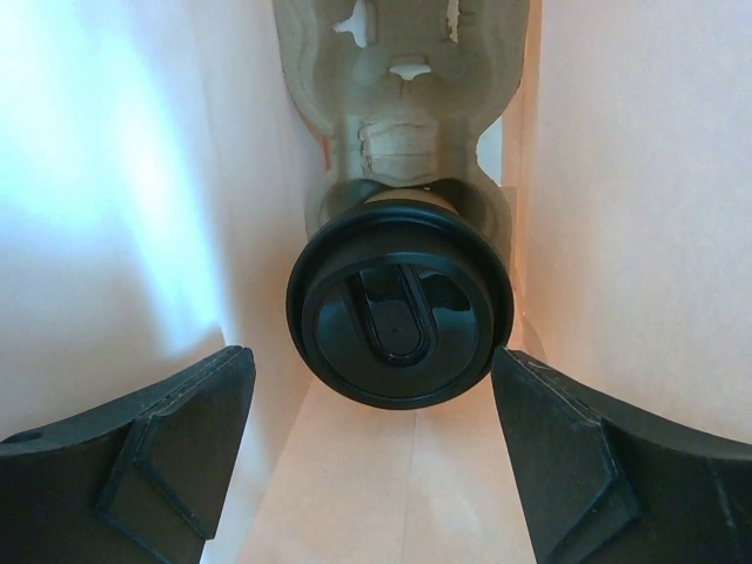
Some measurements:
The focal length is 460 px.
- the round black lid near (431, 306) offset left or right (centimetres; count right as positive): 2.1
